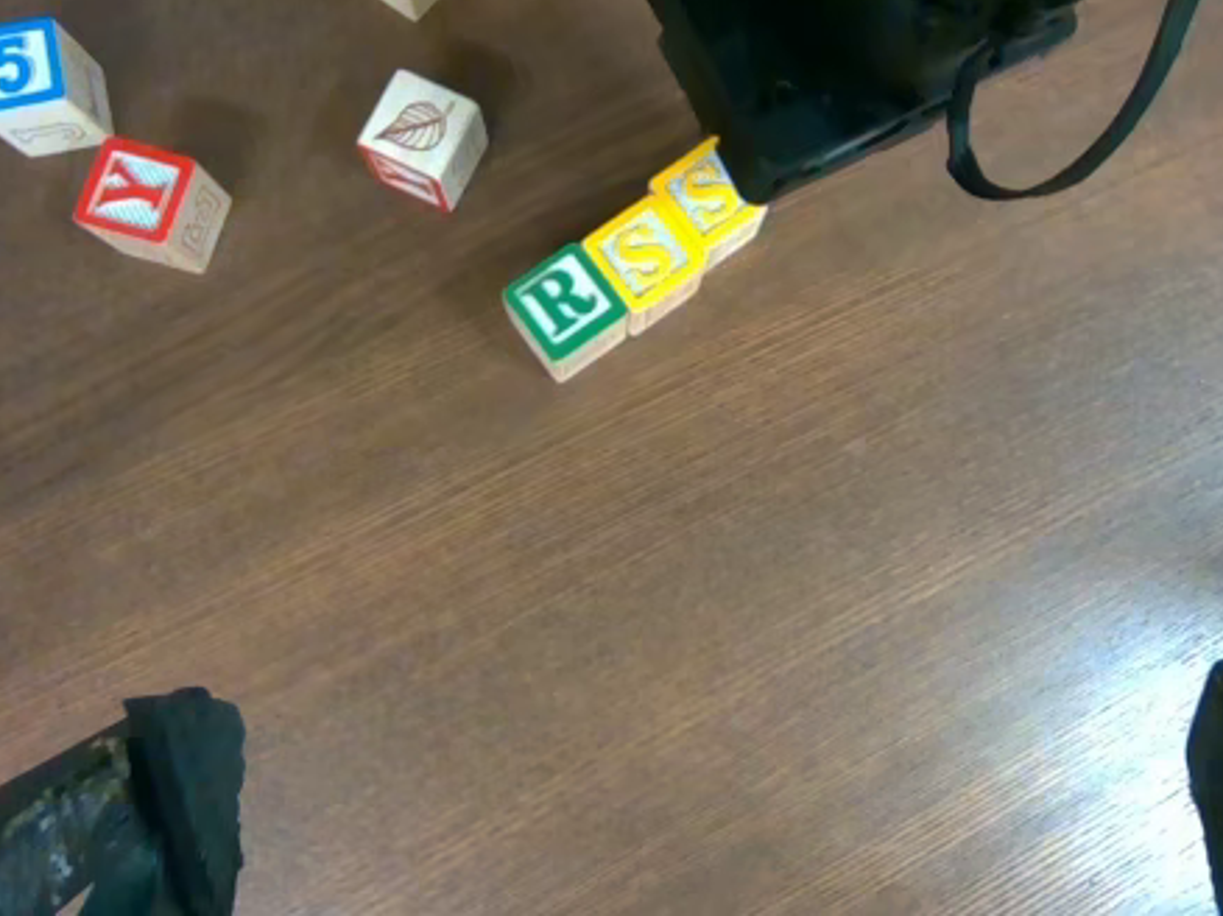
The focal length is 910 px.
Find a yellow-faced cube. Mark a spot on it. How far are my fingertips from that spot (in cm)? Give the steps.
Where the fingertips would meet: at (679, 736), depth ≈ 9.5 cm
Yellow-faced cube: at (646, 249), depth ≈ 29.6 cm
Forward = object depth − fingertip depth = 29.6 − 9.5 = 20.1 cm
Right of the fingertips ≈ -1.3 cm
Down from the fingertips ≈ -8.7 cm
Distance = √(forward² + right² + down²) = √(20.1² + (-1.3)² + (-8.7)²) = 21.9 cm
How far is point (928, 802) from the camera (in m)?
0.30
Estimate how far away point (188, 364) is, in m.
0.31
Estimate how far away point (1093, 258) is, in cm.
34.3
